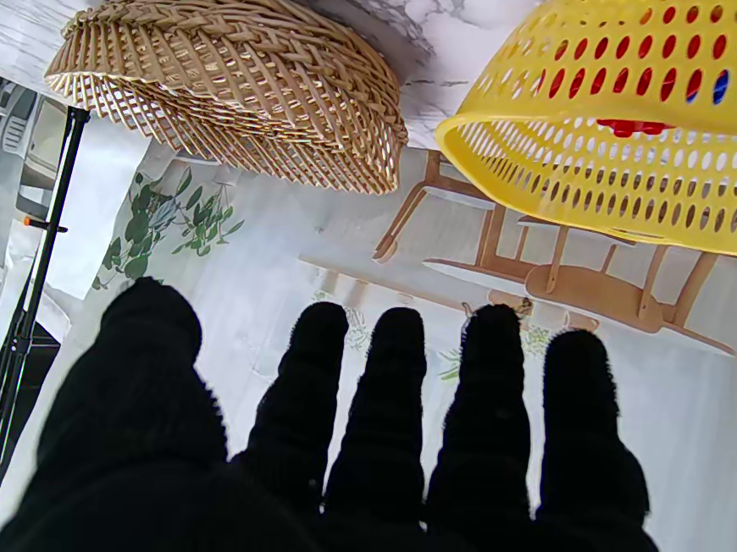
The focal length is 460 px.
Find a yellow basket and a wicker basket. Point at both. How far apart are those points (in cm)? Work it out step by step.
Yellow basket: pixel (677, 117), depth ≈ 13.8 cm
Wicker basket: pixel (221, 70), depth ≈ 24.7 cm
Difference across the image ≈ 18.0 cm
Depth difference = 24.7 - 13.8 = 10.9 cm
Total distance = √(difference across the image² + depth difference²) = √(18.0² + 10.9²) = 21.0 cm
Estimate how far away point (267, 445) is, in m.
0.11
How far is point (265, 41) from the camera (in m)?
0.25
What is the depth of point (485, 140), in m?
0.25
